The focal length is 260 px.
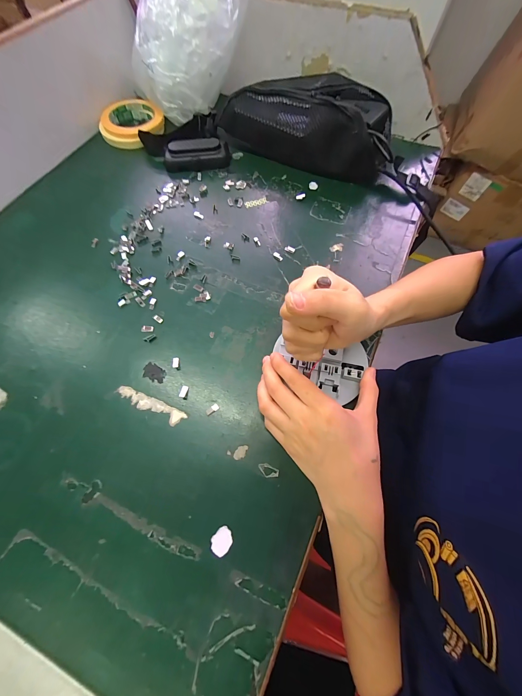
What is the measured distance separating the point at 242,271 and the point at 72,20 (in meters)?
0.472

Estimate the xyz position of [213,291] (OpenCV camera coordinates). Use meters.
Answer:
(-0.062, -0.073, 0.340)

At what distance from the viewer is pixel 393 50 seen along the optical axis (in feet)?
1.251

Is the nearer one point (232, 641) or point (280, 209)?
point (232, 641)

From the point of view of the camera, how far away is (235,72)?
18.56 inches

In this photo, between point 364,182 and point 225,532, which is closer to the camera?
point 225,532

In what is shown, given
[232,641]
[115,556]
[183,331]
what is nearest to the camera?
[232,641]

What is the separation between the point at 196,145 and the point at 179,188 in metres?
0.076

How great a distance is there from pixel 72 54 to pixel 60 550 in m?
0.701

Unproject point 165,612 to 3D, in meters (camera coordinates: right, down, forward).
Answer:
(-0.077, 0.215, 0.212)

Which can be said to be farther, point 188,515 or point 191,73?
point 191,73

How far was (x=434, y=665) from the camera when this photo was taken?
0.595ft

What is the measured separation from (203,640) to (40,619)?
13.2 cm

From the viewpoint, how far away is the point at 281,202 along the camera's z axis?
40.7 cm

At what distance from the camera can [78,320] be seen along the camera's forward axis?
32.0cm

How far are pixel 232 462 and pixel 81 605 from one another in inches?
6.27

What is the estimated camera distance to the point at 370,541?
208 millimetres

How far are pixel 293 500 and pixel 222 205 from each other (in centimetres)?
40.4

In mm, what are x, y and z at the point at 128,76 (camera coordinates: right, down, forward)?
(-238, -487, 470)

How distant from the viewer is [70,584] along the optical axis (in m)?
0.218

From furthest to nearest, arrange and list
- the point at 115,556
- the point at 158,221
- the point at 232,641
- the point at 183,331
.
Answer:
1. the point at 158,221
2. the point at 183,331
3. the point at 115,556
4. the point at 232,641

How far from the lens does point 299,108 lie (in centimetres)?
38.3

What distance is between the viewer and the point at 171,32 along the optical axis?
38.0 cm
